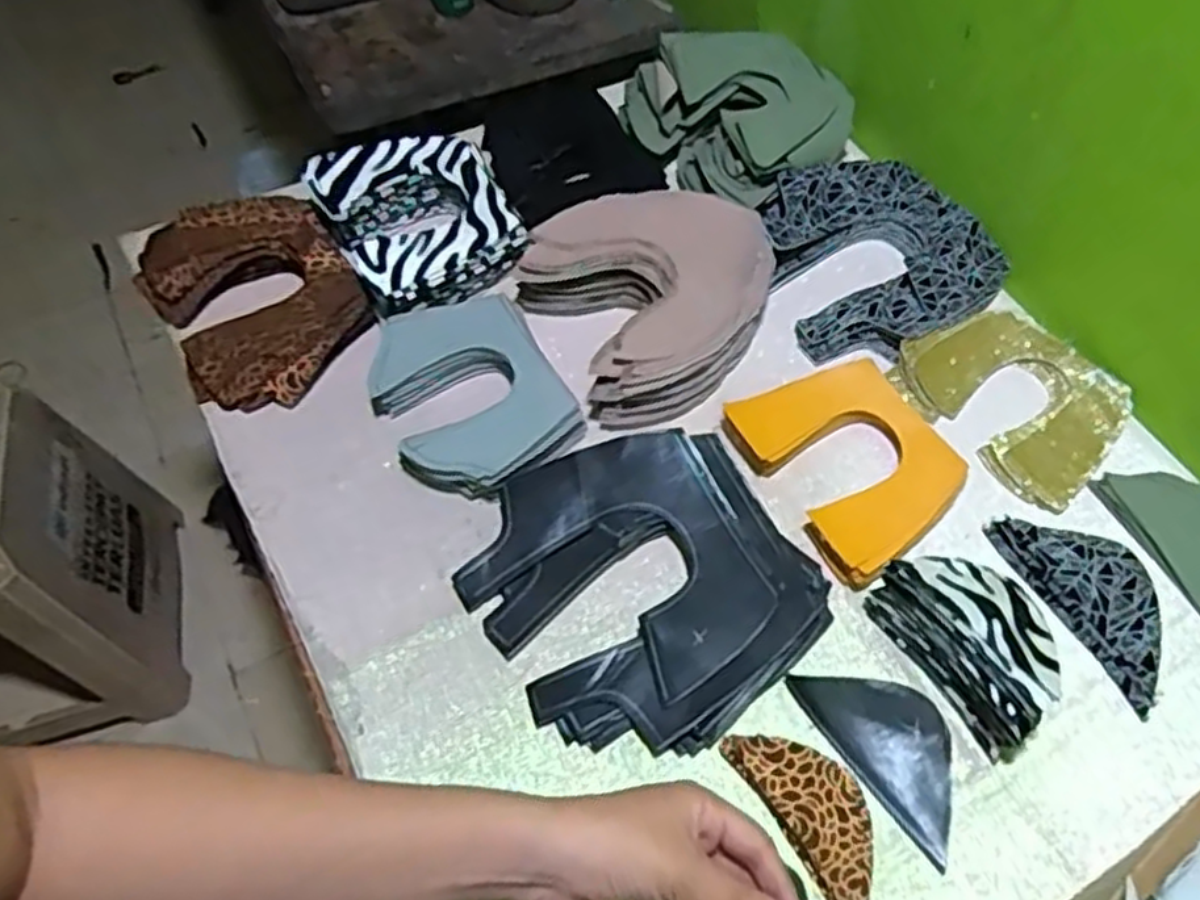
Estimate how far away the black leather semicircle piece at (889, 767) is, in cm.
55.2
